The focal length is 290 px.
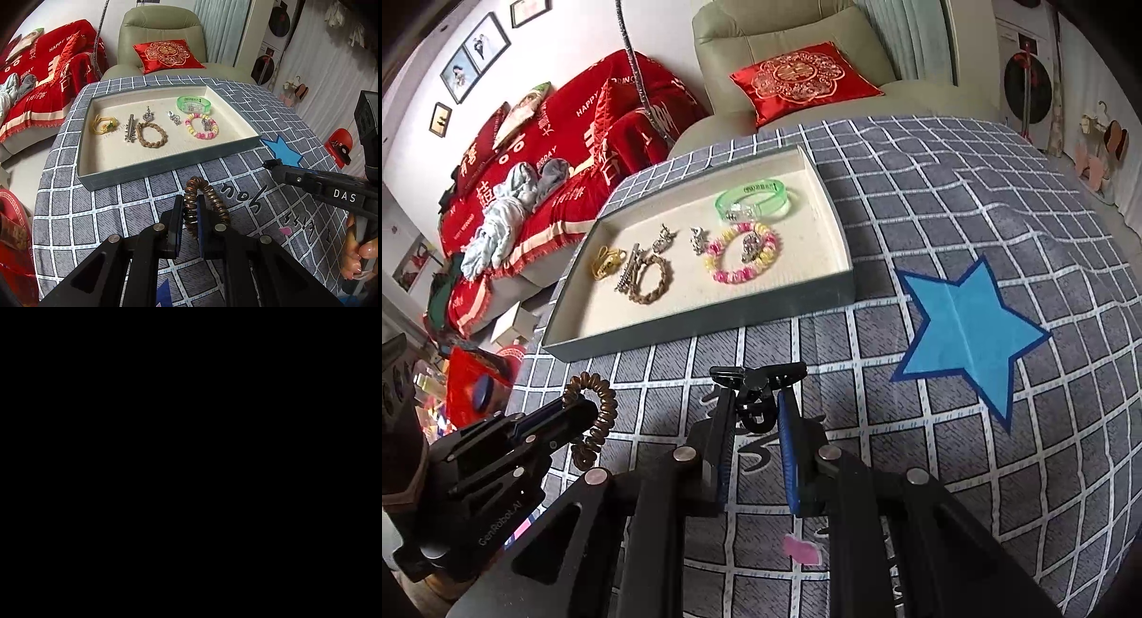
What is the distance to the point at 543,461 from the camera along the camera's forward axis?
0.112 metres

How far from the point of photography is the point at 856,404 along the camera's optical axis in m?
0.161

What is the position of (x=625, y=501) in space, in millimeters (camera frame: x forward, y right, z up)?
(64, -35, -48)

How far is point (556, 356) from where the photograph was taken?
249 mm

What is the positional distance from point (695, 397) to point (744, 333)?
5.8 cm

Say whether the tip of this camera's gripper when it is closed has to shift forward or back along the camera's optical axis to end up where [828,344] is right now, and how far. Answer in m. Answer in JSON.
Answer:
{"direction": "forward", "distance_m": 0.058}

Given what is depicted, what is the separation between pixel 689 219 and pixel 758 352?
0.198 metres

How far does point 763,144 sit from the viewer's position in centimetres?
39.1

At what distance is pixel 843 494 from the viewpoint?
0.200ft

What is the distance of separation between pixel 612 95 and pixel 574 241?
60.7 cm

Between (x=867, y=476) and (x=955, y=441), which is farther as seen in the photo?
(x=955, y=441)

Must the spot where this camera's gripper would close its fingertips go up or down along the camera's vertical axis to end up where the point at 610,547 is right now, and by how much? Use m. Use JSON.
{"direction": "down", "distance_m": 0.020}

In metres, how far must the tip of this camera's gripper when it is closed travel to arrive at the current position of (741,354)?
0.078

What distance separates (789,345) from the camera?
0.197 m

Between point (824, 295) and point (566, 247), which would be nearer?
point (824, 295)

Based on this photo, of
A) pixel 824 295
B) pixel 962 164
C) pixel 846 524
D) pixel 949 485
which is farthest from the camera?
pixel 962 164

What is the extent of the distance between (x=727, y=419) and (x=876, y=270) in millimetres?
166

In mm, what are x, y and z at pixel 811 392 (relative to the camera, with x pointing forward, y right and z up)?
(174, 35, -41)

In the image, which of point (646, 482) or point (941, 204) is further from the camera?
point (941, 204)

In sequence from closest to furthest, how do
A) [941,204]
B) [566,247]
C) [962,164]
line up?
[941,204], [962,164], [566,247]

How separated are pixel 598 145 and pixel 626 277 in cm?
99.3

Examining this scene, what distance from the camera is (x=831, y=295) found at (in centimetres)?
18.9

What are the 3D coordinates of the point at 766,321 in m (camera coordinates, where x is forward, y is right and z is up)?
(0.212, 0.010, 0.002)

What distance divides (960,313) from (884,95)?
0.843m

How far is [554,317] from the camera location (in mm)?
261

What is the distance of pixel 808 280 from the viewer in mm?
175

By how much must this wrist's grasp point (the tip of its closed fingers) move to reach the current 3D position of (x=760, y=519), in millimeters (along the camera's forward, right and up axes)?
(12, 3, -74)
